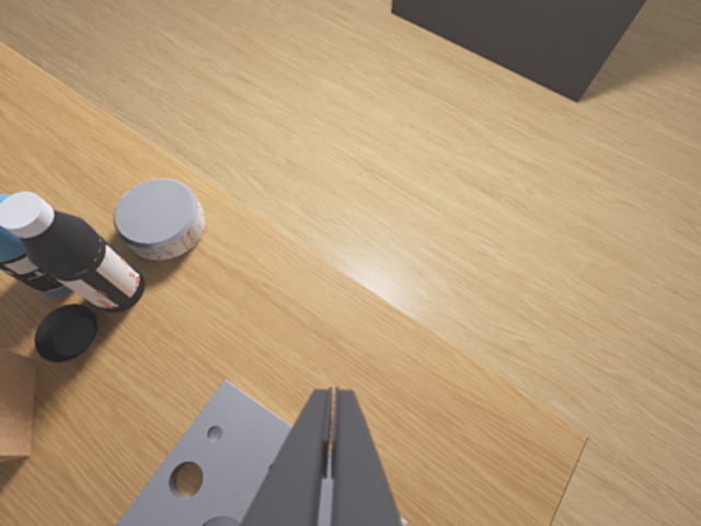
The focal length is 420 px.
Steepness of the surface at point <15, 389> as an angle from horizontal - 90°
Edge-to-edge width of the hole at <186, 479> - 28 mm
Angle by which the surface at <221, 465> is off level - 0°
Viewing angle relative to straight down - 25°
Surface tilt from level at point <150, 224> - 0°
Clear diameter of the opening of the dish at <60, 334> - 55 mm
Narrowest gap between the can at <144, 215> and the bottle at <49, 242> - 14 mm
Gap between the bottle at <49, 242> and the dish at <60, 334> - 5 mm
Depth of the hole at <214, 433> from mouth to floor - 7 mm
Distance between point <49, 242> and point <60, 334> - 139 mm
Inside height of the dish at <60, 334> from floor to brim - 12 mm
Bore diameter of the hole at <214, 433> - 13 mm
